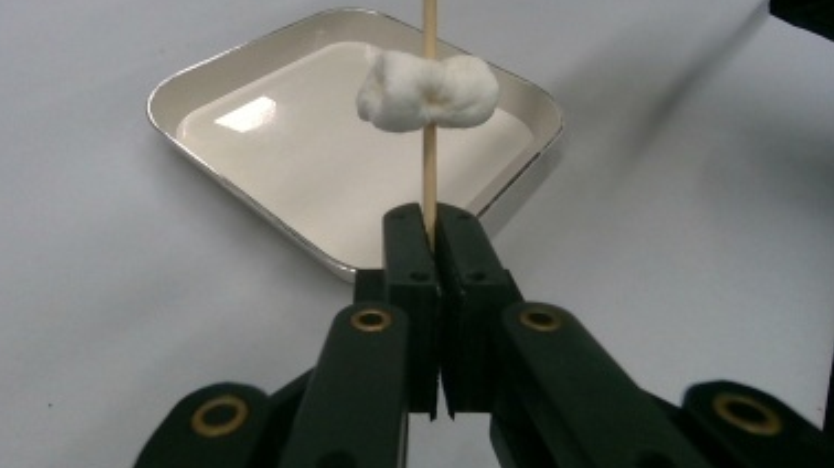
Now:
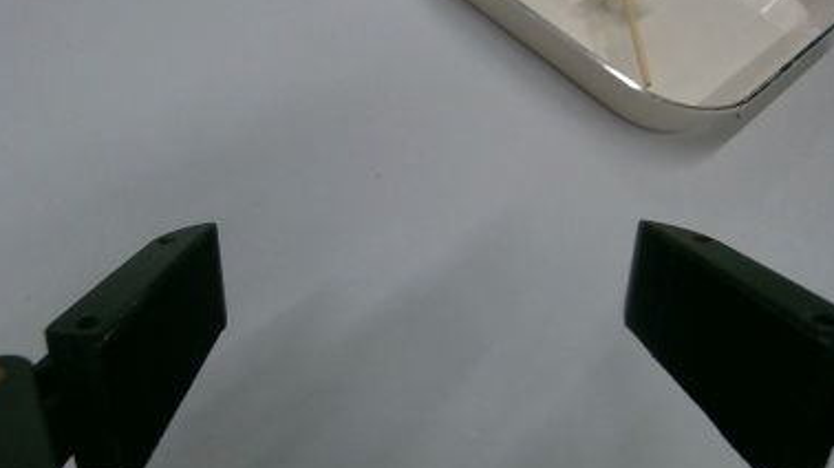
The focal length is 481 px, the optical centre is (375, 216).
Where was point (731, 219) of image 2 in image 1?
hidden
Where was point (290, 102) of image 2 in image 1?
out of view
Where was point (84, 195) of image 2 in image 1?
out of view
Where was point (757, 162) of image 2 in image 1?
hidden
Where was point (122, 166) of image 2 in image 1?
out of view
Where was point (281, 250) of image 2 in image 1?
out of view
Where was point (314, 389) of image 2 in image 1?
out of view
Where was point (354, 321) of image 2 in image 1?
out of view
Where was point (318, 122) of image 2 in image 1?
out of view
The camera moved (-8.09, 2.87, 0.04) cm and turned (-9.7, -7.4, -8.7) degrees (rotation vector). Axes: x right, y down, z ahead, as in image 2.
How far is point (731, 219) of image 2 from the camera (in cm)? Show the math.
In image 1: hidden, so can't triangulate
Depth ≈ 15.7 cm
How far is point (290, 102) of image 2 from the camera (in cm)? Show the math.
In image 1: out of view, so can't triangulate
Depth ≈ 16.8 cm
